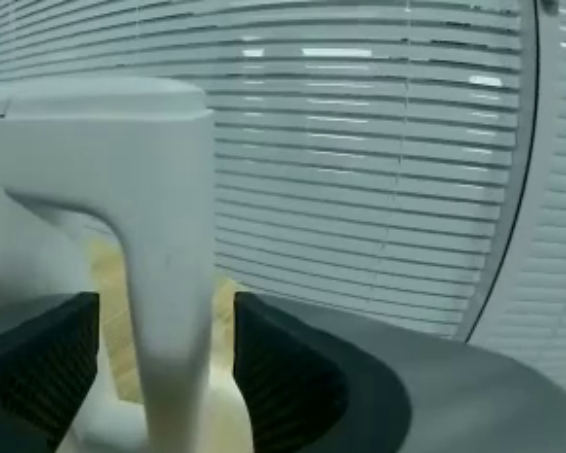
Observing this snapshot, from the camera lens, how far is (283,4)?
295mm

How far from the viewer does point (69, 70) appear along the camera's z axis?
352mm

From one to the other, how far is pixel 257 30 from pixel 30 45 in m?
0.45

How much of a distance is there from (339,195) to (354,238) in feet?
0.20

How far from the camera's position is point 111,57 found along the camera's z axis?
1.112ft

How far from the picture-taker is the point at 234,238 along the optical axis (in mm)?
437

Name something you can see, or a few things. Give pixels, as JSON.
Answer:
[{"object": "curved handle", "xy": [162, 282]}]

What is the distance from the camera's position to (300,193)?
39.2 cm

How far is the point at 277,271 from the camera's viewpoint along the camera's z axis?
447 millimetres

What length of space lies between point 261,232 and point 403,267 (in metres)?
0.20

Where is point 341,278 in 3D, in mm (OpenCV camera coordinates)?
(81, 72, 434)

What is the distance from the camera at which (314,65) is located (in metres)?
0.32

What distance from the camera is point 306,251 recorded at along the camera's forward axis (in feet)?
1.40

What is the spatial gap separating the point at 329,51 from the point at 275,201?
0.20 m

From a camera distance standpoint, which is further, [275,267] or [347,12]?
[275,267]

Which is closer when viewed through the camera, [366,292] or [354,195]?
[354,195]

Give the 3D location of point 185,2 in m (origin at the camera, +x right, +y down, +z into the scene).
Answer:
(-0.110, -0.293, 0.301)
